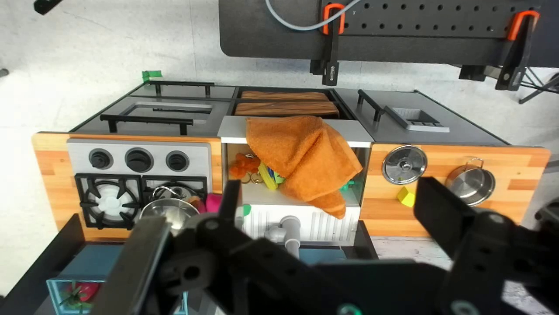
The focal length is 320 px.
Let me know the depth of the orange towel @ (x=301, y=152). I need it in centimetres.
68.2 centimetres

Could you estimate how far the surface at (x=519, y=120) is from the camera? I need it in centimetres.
135.8 centimetres

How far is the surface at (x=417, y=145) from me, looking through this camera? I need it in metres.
0.729 metres

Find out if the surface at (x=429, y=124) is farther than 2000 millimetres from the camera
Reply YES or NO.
NO

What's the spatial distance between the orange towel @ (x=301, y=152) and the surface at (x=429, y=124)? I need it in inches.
16.7 inches

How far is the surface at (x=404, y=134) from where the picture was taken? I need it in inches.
31.6 inches

